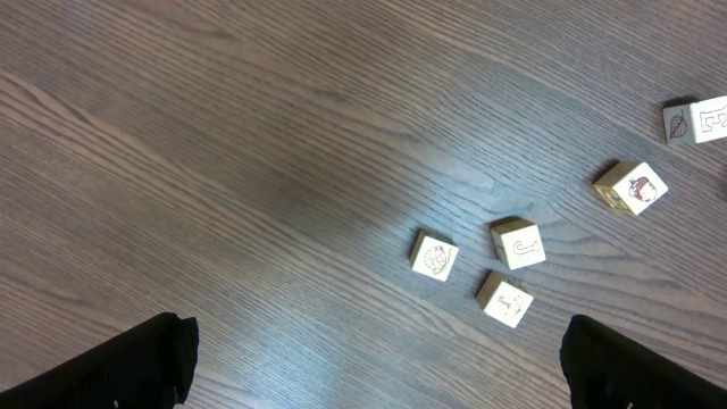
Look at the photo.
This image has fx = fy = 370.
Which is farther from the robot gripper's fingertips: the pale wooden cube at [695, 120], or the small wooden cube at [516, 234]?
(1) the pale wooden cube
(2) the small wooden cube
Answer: (1)
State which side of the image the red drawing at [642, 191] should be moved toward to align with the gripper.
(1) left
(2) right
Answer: (1)
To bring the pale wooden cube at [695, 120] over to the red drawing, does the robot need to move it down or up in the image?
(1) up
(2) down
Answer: (2)
